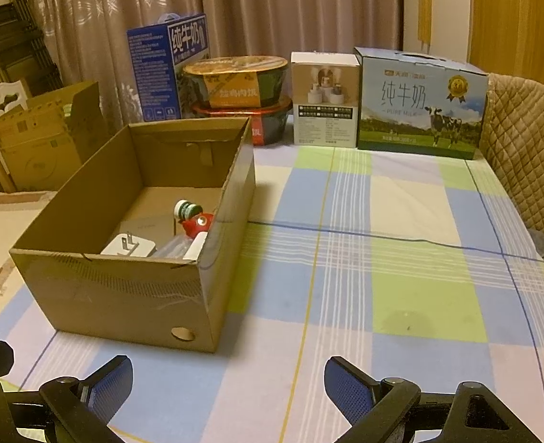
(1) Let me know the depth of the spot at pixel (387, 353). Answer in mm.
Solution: 345
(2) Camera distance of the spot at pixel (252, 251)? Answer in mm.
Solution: 481
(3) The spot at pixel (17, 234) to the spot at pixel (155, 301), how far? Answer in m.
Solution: 1.038
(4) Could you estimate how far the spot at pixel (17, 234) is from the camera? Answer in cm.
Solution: 100.7
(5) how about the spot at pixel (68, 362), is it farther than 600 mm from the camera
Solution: No.
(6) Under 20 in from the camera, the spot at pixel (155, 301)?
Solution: Yes.
